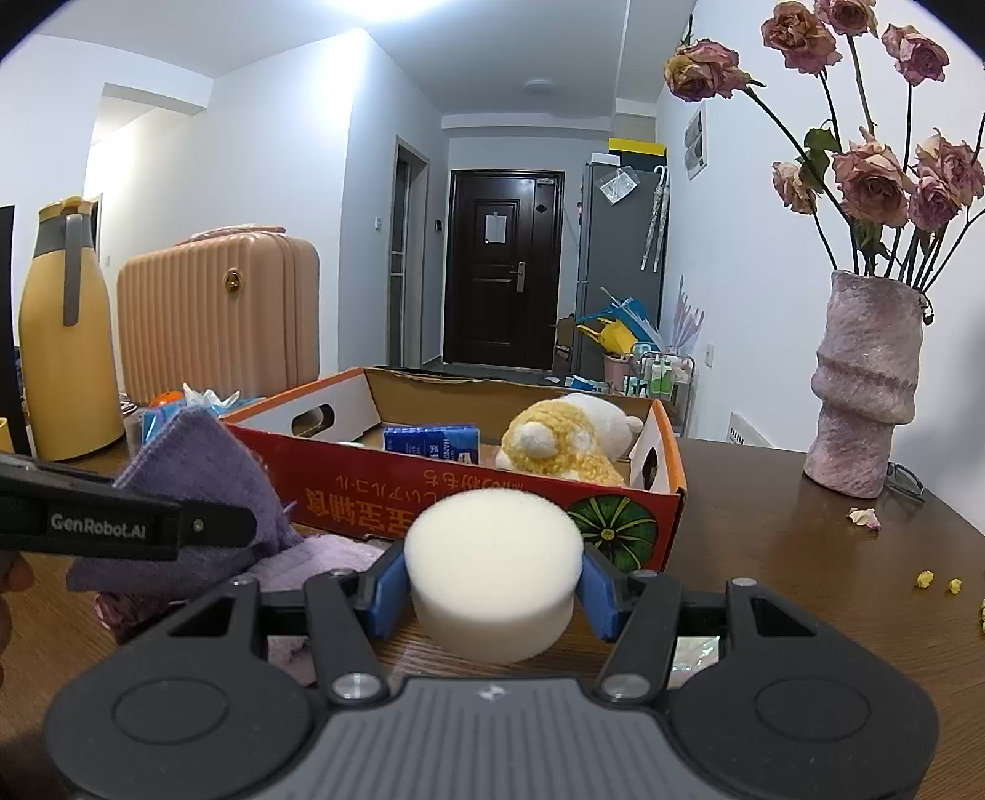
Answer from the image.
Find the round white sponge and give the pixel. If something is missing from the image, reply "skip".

(493,573)

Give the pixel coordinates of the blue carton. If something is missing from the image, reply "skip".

(431,440)

